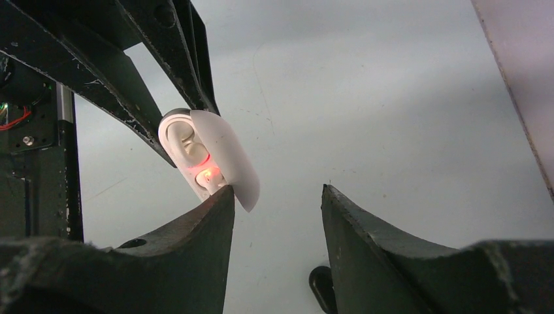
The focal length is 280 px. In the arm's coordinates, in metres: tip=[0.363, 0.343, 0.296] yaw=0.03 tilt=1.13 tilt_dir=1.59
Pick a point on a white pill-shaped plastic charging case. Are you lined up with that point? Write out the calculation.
White pill-shaped plastic charging case: pixel (198, 140)
Where the gripper would land if lowered vertically: (274, 214)
Gap right in the image ~ -0.043 m
Gap up in the image ~ 0.025 m
Image right, in the arm's axes = (cos(yaw), sin(yaw)) = (cos(0.03), sin(0.03)) = (1.000, 0.030)
Image up, in the arm's axes = (-sin(yaw), cos(yaw)) = (-0.030, 1.000)
Move = gap right * image right + gap up * image up = -0.043 * (1.000, 0.030) + 0.025 * (-0.030, 1.000) = (-0.044, 0.024) m
Target = tip + move = (0.363, 0.343) + (-0.044, 0.024) = (0.319, 0.367) m
Distance to move = sqrt((-0.044)**2 + 0.024**2) = 0.050 m
Lined up (within 0.02 m)? 0.050 >= 0.02, so no
